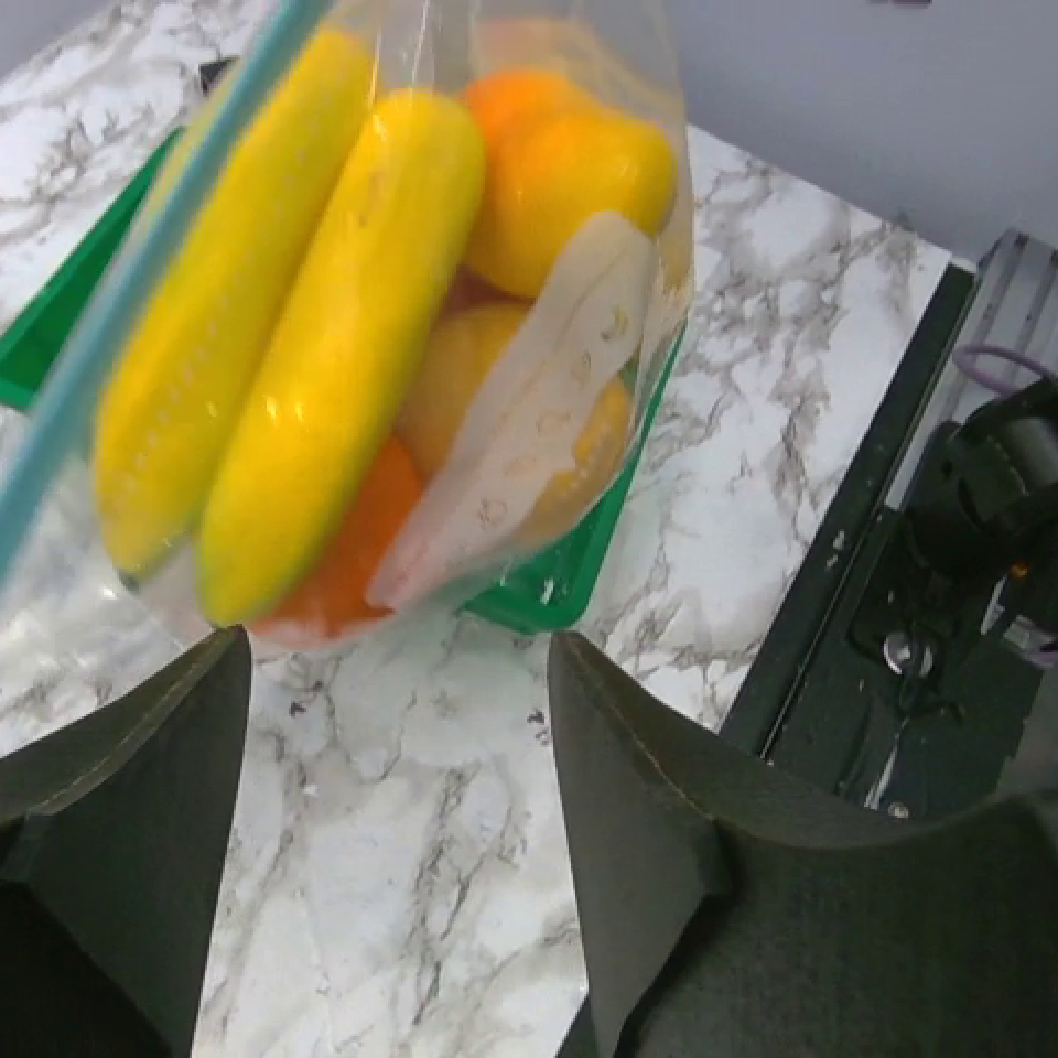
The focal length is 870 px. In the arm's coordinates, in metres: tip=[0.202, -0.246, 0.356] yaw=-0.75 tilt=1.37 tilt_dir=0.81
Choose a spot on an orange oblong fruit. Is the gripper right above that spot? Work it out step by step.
Orange oblong fruit: at (569, 155)
Where the gripper would land: (368, 884)
Error right in the image ≈ 0.039 m
Error up in the image ≈ 0.128 m
Image right, in the arm's axes = (cos(yaw), sin(yaw)) = (cos(-0.75), sin(-0.75)) = (0.732, -0.682)
Image up, in the arm's axes = (-sin(yaw), cos(yaw)) = (0.682, 0.732)
Move = error right * image right + error up * image up = 0.039 * (0.732, -0.682) + 0.128 * (0.682, 0.732) = (0.116, 0.067) m
Goal = tip + move = (0.202, -0.246) + (0.116, 0.067) = (0.318, -0.179) m
Length of the move = sqrt(0.116^2 + 0.067^2) = 0.134 m
Lined up (within 0.02 m)? 0.134 >= 0.02, so no
